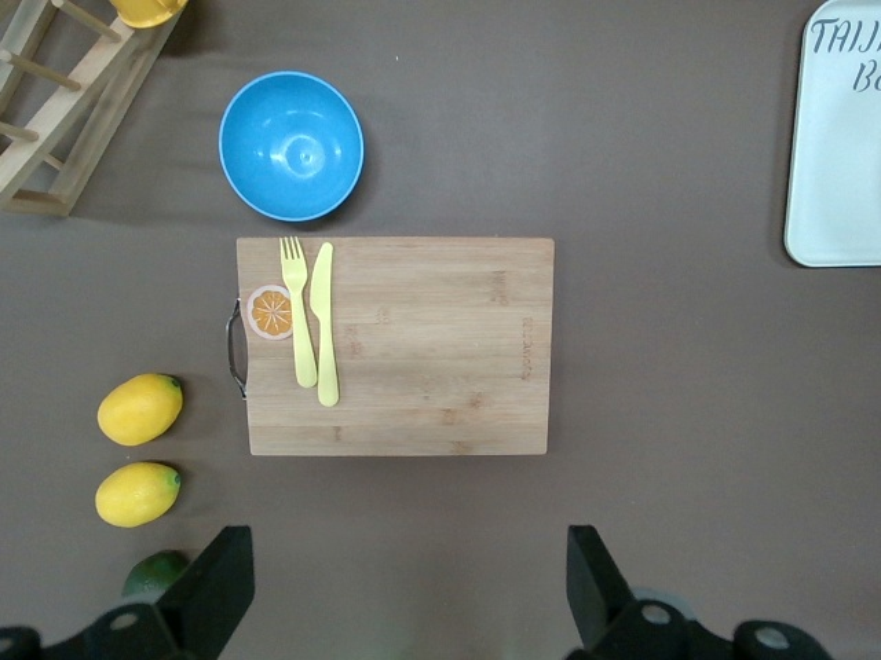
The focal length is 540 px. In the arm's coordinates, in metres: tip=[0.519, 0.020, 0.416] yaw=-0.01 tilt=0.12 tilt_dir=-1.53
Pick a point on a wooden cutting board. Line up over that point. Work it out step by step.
Wooden cutting board: pixel (442, 319)
Going straight down, the gripper lands at: (432, 316)
Error right in the picture: about 0.011 m
Error up in the picture: about -0.003 m
Picture right, in the arm's axes = (cos(yaw), sin(yaw)) = (cos(-0.01), sin(-0.01)) = (1.000, -0.010)
Picture up, in the arm's axes = (-sin(yaw), cos(yaw)) = (0.010, 1.000)
Move = error right * picture right + error up * picture up = 0.011 * (1.000, -0.010) + (-0.003) * (0.010, 1.000) = (0.011, -0.003) m
Goal = tip + move = (0.519, 0.020) + (0.011, -0.003) = (0.530, 0.017) m
Length of the move = sqrt(0.011^2 + (-0.003)^2) = 0.011 m
Lined up before the move (within 0.02 m)? 0.011 < 0.02, so yes
